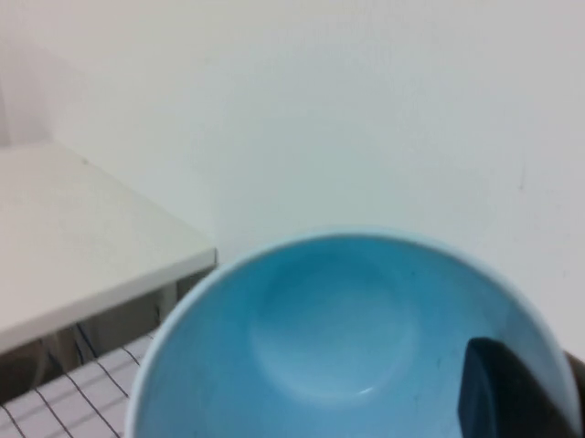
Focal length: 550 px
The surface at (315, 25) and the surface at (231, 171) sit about 22.3 cm from each other.
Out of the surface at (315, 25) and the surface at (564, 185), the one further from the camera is the surface at (315, 25).
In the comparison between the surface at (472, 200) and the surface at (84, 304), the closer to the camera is the surface at (472, 200).
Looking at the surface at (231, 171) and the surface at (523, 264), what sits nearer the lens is the surface at (523, 264).
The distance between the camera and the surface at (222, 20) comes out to 61.1 cm.
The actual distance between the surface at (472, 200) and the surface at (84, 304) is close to 44.5 cm.
